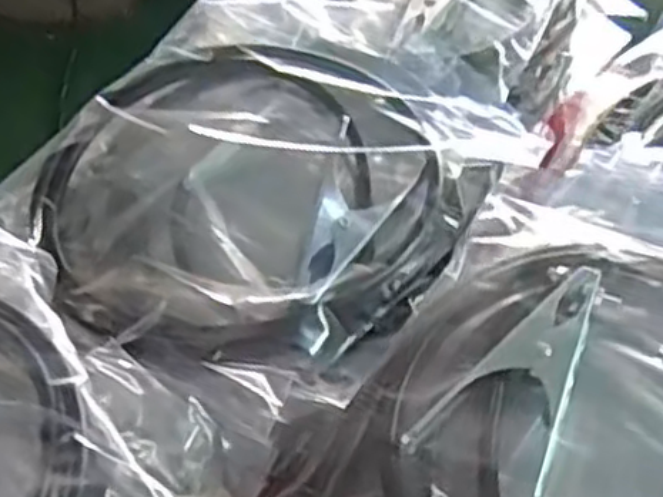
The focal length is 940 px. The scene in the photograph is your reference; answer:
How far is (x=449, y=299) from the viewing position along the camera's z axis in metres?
0.48

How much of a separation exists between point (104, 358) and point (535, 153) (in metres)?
0.28

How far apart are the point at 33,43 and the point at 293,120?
1390 mm

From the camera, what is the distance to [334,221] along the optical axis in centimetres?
51.8

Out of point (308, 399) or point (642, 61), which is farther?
point (642, 61)

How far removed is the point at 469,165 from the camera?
22.08 inches

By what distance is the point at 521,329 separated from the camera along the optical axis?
0.46 metres

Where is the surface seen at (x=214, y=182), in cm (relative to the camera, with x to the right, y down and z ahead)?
(-6.8, -3.8, 54.5)

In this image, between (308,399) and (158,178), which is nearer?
(308,399)

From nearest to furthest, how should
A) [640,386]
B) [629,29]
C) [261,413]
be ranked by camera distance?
[261,413]
[640,386]
[629,29]

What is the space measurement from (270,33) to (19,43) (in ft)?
4.43

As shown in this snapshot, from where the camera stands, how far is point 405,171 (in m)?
0.59

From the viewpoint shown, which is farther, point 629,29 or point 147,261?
point 629,29

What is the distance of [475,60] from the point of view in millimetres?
615

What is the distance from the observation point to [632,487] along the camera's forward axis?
0.46 m

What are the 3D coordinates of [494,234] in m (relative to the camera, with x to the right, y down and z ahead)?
(0.089, -0.008, 0.516)

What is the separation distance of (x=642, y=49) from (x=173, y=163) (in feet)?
1.17

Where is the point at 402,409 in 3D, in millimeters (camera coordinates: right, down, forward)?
(34, 76, 443)

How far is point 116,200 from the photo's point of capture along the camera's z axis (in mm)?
540

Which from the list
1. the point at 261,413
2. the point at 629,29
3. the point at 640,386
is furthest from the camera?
the point at 629,29

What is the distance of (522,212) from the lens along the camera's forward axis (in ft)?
1.74

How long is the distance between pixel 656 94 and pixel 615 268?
0.19 meters

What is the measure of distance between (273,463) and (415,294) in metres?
0.13
